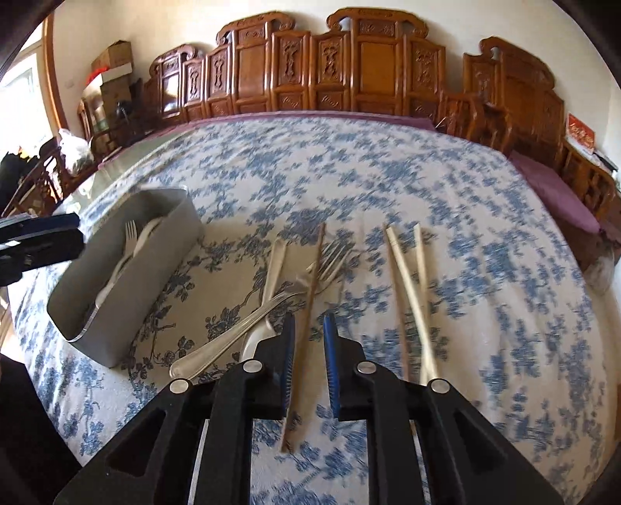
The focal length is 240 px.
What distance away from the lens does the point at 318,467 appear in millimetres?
109

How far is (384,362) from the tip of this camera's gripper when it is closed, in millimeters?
70

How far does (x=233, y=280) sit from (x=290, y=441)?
148mm

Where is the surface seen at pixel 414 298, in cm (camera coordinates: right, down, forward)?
(8.7, 3.0, 18.3)

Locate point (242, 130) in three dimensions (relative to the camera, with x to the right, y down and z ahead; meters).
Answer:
(-0.177, -0.349, 0.550)

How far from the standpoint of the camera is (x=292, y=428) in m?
0.129

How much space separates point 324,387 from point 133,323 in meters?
0.177

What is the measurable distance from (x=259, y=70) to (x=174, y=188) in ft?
4.196

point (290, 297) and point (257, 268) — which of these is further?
point (257, 268)

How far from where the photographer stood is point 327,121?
21.49 inches

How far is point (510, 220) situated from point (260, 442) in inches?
15.72

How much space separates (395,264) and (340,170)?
0.197 meters

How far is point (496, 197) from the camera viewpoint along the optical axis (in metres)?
0.296

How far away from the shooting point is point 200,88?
1154mm

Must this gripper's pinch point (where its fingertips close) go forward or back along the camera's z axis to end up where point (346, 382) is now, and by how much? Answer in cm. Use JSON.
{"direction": "back", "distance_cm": 5.4}

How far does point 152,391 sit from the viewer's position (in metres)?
0.142

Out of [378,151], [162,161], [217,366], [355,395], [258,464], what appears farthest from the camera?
[162,161]

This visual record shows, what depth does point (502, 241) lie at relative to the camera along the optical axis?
0.229m

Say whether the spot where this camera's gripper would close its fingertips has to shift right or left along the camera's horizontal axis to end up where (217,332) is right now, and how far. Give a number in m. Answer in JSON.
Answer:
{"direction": "left", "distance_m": 0.076}

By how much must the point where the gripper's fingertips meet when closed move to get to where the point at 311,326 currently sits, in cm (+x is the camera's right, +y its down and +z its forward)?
(0.1, 1.3, 5.1)

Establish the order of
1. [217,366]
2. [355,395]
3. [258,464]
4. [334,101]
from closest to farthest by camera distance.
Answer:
[355,395] → [258,464] → [217,366] → [334,101]

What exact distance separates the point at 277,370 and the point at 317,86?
4.397 ft

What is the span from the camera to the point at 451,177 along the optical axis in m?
0.333

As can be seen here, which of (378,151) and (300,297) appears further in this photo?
(378,151)

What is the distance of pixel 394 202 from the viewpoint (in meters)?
0.284

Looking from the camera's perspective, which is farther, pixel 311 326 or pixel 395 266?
pixel 395 266

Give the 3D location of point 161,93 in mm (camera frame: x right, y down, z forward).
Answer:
(-1121, -1286, 1214)
